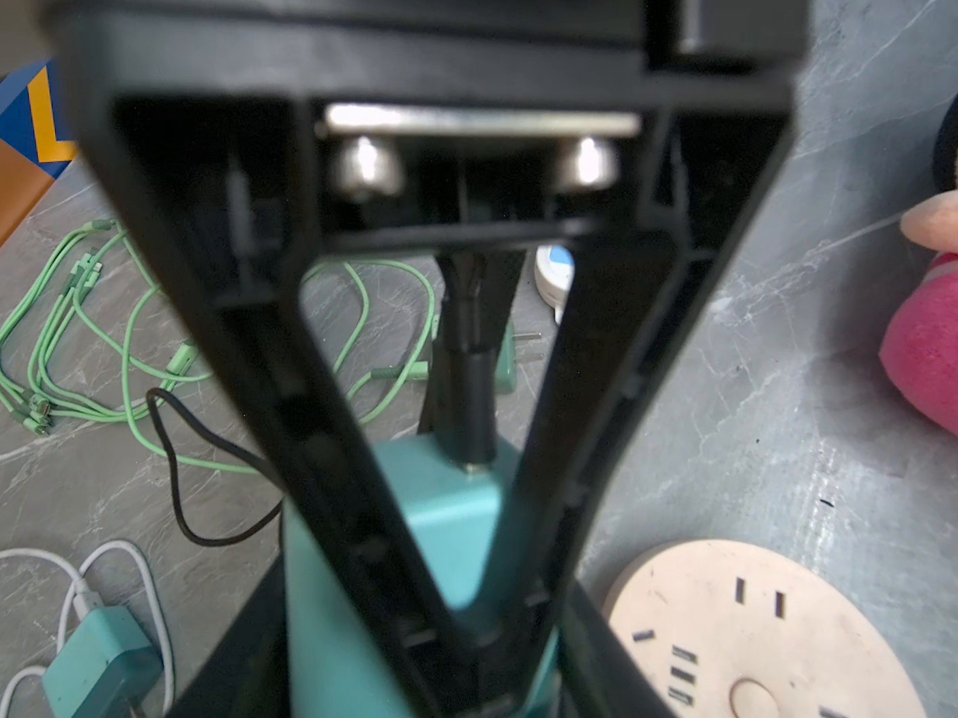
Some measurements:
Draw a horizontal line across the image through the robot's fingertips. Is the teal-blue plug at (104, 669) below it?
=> yes
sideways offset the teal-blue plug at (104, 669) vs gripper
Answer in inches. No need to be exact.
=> left 6 in
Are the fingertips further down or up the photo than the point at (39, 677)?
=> up
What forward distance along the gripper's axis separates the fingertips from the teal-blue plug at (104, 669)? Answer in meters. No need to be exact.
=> about 0.06 m
